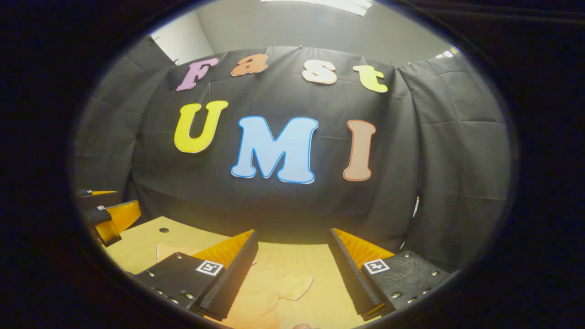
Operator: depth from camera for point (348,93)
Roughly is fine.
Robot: About 607mm from the camera.
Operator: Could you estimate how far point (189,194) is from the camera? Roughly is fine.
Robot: The camera is 562mm from point (189,194).
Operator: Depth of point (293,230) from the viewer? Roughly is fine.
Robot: That's 609mm.
